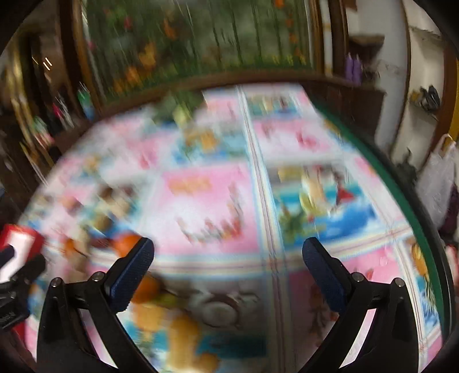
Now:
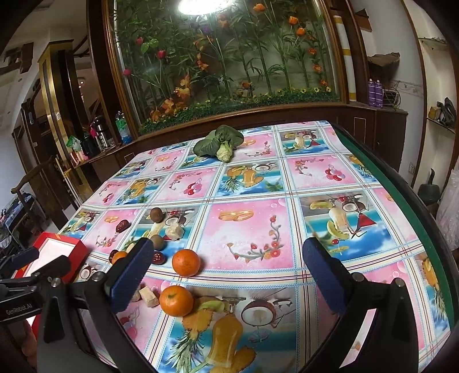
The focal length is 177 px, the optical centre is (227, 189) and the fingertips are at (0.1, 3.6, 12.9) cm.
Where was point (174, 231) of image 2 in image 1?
[122, 209]
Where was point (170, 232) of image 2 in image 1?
[118, 211]
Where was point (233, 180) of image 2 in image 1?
[189, 147]
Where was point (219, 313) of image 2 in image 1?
[173, 311]
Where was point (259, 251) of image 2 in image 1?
[216, 230]
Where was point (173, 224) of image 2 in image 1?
[121, 201]
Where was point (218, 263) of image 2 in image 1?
[168, 246]
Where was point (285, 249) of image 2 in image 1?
[248, 227]
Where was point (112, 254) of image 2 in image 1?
[65, 242]
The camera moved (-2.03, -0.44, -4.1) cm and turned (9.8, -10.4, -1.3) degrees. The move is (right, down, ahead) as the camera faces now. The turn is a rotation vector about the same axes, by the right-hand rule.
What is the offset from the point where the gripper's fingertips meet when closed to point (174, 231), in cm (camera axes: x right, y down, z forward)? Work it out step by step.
In image 1: (122, 209)
Lens distortion: too large to triangulate
Estimated depth ≈ 24.3 cm
Right of the camera ≈ -7.7 cm
Down from the camera ≈ 6.1 cm
Offset = (right, down, depth) − fingertips = (-7.7, 6.1, 24.3) − (0.1, 3.6, 12.9) = (-7.8, 2.5, 11.4) cm
Is that point where the fingertips would close? no
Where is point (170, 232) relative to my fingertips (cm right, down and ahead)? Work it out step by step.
In image 1: (118, 211)
Lens distortion: too large to triangulate
Estimated depth ≈ 24.5 cm
Right of the camera ≈ -8.3 cm
Down from the camera ≈ 6.4 cm
Offset = (right, down, depth) − fingertips = (-8.3, 6.4, 24.5) − (0.1, 3.6, 12.9) = (-8.4, 2.8, 11.6) cm
Is that point where the fingertips would close? no
